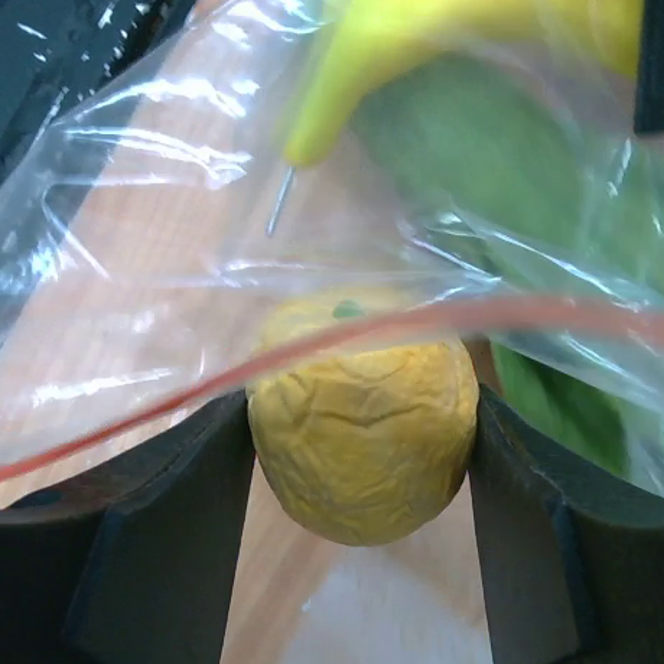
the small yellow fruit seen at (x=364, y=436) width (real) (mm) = 47
